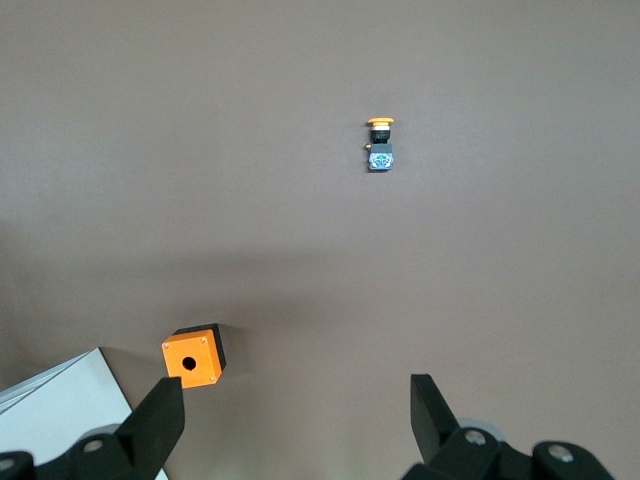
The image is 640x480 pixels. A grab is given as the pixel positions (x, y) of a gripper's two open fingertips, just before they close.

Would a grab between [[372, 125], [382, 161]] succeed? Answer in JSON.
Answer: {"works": false, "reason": "too_narrow"}

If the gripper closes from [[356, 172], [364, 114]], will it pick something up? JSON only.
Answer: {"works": false, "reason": "slips"}

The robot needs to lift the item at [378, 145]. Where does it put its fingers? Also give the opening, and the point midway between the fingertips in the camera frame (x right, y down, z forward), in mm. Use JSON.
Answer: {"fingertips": [[360, 145], [395, 145]], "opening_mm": 54, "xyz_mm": [86, -150, 602]}

